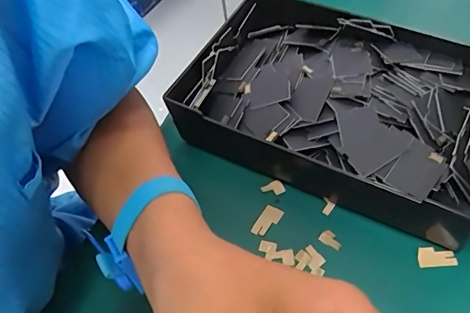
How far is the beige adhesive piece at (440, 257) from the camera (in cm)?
31.8
